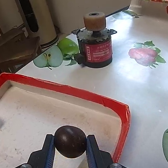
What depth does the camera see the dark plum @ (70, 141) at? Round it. 11cm
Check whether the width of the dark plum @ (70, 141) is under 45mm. Yes
